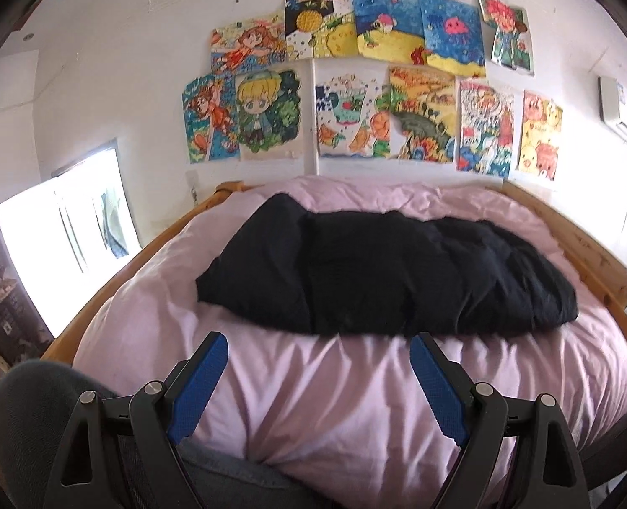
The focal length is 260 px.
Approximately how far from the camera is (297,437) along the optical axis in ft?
0.581

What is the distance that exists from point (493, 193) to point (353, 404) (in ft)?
2.741

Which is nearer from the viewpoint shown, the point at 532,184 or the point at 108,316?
the point at 108,316

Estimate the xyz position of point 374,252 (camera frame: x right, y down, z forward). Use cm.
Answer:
(7.1, -0.2, 29.1)

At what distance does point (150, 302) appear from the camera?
27.5cm

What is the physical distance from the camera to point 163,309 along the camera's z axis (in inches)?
10.50

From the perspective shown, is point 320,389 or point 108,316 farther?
point 108,316

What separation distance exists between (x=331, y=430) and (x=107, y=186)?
145.2 centimetres

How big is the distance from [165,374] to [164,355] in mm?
23

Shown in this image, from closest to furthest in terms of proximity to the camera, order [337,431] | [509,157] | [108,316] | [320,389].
[337,431] → [320,389] → [108,316] → [509,157]

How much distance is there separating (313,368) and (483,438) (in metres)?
0.205

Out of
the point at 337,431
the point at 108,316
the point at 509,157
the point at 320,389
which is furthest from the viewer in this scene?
the point at 509,157

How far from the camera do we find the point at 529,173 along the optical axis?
0.777 meters

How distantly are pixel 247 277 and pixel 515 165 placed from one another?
111.8 centimetres

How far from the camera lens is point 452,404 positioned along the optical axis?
6.3 centimetres

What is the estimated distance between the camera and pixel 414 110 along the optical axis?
75.5 cm

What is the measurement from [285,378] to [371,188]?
2.160 feet

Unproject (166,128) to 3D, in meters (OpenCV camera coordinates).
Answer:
(-0.611, -0.528, 0.845)

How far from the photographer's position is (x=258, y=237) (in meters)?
0.330

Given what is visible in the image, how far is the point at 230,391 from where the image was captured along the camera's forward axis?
0.209m

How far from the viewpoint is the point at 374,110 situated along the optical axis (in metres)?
0.776

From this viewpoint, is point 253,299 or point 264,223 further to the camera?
point 264,223

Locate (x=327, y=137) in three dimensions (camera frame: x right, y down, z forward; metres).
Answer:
(0.047, -0.411, 0.834)
